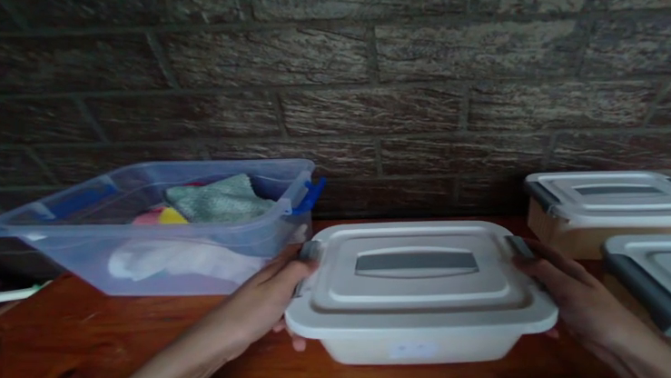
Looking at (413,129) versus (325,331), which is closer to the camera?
(325,331)

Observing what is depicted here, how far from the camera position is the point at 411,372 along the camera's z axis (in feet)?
1.02

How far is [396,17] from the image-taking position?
1.199ft

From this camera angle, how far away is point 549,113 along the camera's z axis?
40.7 centimetres

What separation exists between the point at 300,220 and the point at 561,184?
1.479 feet

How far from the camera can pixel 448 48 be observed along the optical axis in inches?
14.82

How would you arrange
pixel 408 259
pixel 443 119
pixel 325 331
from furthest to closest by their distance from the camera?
pixel 443 119 → pixel 408 259 → pixel 325 331

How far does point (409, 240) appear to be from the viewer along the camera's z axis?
32.8 centimetres

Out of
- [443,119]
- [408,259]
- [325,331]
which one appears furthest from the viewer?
[443,119]

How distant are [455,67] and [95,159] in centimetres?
68.5

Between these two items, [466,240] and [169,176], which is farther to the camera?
[169,176]

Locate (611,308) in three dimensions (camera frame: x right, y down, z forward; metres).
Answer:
(0.217, 0.125, 0.197)

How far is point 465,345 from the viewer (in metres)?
0.26

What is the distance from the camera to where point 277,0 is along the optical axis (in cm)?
38.4

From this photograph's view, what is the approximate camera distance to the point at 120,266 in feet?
1.56

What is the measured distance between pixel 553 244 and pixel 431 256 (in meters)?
0.26

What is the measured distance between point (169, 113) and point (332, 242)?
41.2 centimetres

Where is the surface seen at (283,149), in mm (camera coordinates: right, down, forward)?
(-87, -98, 542)

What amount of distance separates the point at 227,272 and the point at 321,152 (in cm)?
28.2

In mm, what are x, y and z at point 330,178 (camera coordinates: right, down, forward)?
(-3, -30, 570)

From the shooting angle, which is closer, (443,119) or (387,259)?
(387,259)

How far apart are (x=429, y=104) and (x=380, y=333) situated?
409 mm

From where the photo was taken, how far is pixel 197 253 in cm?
46.1
